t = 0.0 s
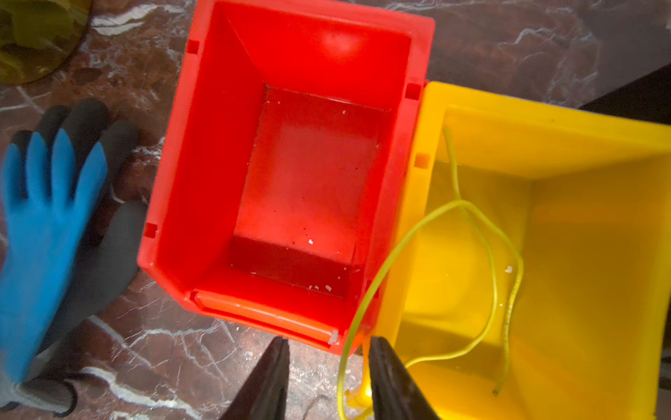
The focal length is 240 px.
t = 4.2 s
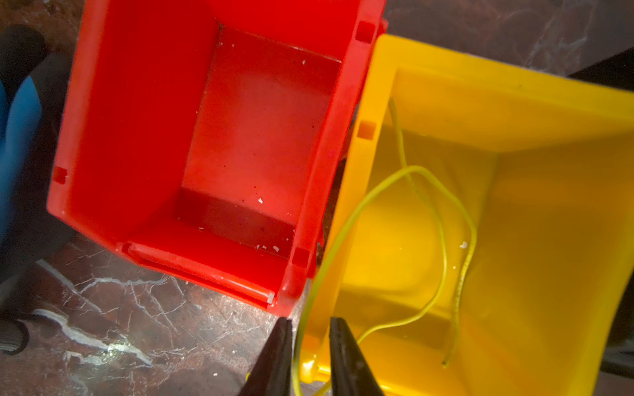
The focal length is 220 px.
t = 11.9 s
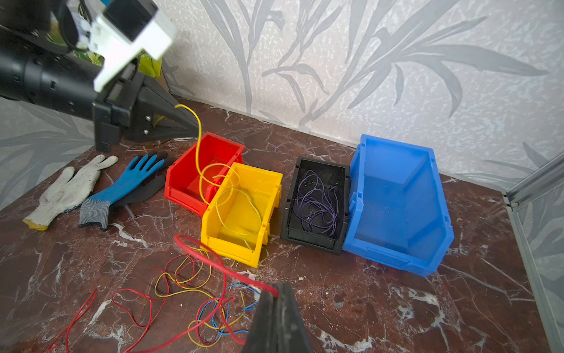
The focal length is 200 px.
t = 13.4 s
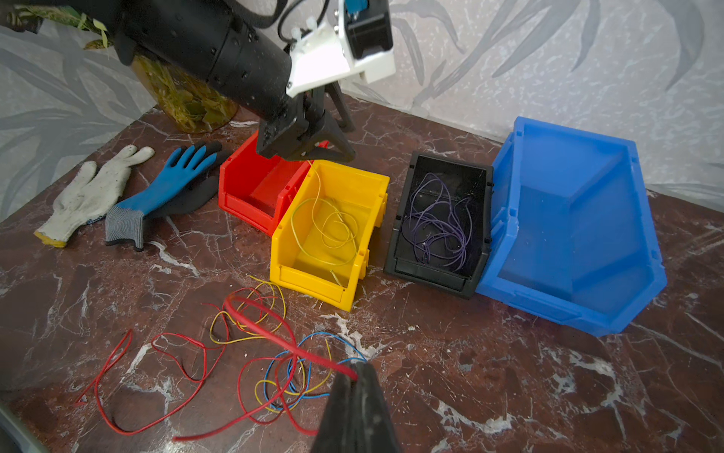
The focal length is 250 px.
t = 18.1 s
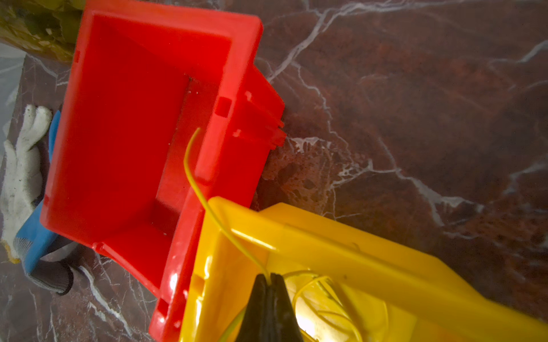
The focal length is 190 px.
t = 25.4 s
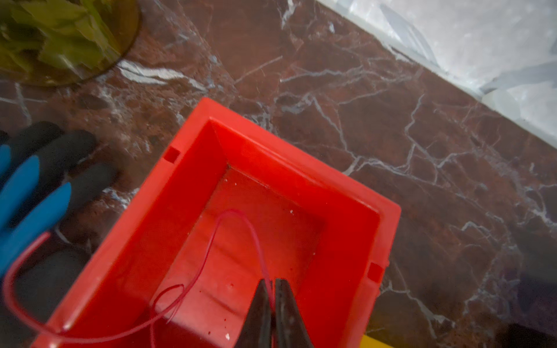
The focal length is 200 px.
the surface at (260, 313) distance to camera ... 2.7 inches
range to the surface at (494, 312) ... 6.7 inches
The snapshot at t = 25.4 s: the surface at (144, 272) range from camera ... 4.6 inches
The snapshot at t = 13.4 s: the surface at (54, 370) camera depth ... 13.1 inches
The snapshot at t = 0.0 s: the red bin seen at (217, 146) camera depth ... 5.9 inches
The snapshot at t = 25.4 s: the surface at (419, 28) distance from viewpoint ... 9.1 inches
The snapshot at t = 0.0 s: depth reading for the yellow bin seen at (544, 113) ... 4.2 inches
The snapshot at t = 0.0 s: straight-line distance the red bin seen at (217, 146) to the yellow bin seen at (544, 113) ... 6.8 inches
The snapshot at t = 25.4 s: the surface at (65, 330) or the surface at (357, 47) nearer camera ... The surface at (65, 330)
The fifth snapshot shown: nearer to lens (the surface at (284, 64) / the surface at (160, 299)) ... The surface at (160, 299)
